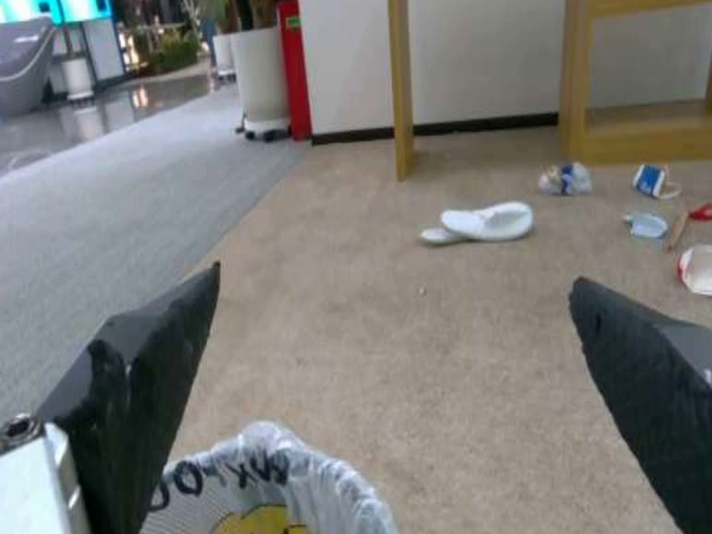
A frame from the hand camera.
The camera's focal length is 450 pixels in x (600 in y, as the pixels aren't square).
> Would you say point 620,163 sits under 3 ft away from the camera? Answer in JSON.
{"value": false}
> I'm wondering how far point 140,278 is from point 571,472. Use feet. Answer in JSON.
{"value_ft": 4.0}
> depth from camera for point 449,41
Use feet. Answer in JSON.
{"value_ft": 7.1}
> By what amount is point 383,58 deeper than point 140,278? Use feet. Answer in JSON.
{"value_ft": 2.9}
